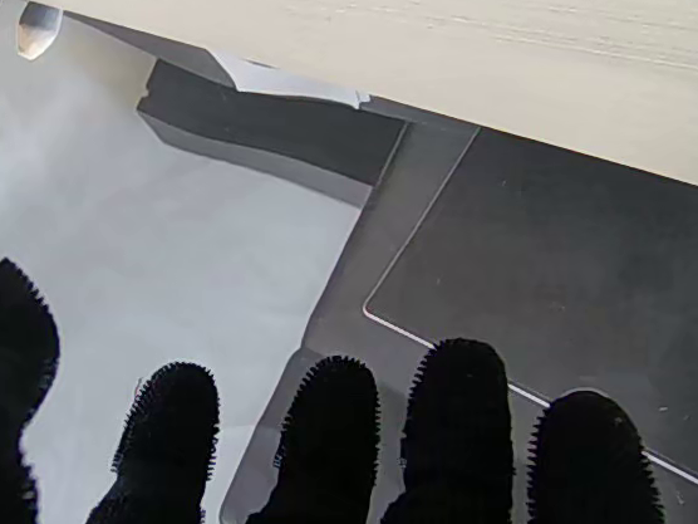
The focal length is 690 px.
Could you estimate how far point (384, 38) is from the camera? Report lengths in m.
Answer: Approximately 0.406 meters.
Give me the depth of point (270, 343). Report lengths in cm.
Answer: The camera is 58.1 centimeters from point (270, 343).
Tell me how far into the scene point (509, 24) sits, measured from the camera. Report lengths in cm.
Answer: About 32.7 centimeters from the camera.
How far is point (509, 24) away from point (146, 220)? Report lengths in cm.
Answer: Approximately 50.6 centimeters.
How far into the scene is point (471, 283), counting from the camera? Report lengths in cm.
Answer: 53.0 centimeters, roughly.
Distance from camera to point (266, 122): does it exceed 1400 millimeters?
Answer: no
